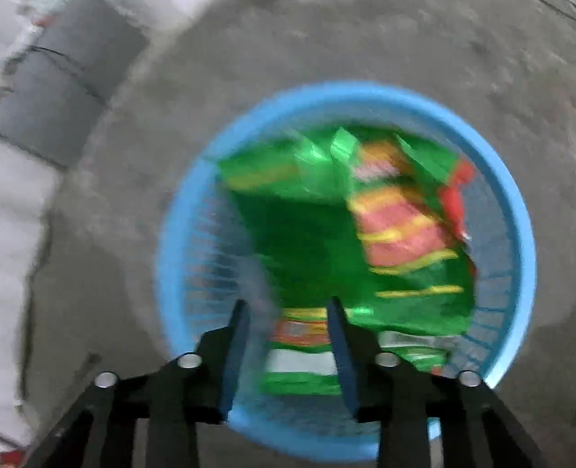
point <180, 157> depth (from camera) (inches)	20.5
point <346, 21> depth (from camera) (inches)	19.1
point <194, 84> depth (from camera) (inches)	22.8
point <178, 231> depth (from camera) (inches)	7.3
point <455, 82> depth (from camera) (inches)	14.6
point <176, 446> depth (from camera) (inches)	1.7
